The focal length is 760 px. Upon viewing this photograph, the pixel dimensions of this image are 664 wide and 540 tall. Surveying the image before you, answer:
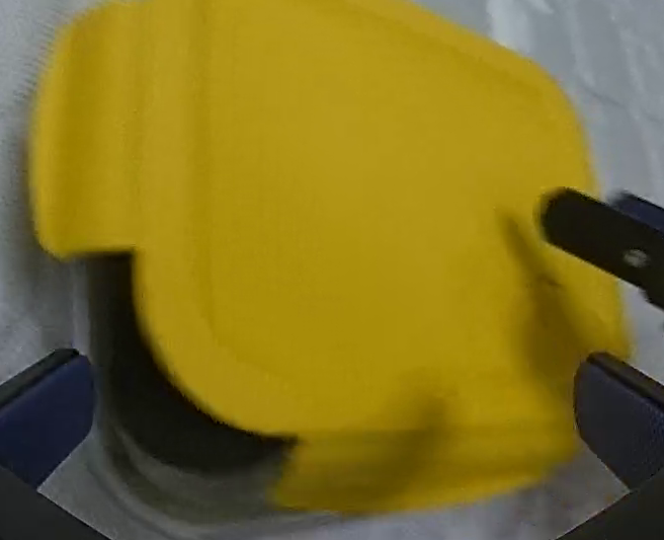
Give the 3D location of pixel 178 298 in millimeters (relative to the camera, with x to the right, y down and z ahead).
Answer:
(-33, 6, 164)

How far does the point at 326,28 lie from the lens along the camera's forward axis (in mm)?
215

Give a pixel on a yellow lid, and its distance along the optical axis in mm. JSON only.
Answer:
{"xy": [330, 204], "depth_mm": 202}

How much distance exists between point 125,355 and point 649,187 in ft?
1.112

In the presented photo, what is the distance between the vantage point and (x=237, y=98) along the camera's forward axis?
190 millimetres

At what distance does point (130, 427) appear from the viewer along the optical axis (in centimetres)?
21.5

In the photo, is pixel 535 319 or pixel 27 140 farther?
pixel 535 319

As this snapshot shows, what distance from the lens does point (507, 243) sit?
24.4 centimetres

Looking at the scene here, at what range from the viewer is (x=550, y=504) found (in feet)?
1.061

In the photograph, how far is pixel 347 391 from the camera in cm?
19.1

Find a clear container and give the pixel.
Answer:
[168,467]

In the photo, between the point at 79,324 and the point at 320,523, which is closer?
the point at 79,324

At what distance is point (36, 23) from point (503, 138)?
163 mm

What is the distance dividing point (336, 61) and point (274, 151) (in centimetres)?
4.0

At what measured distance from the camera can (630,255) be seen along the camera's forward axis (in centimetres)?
21.1

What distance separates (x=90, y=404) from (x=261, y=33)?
0.371 ft

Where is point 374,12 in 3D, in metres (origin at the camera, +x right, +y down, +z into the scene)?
(0.013, -0.081, 0.230)

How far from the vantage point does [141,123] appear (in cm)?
16.5

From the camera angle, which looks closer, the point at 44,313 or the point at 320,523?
the point at 44,313
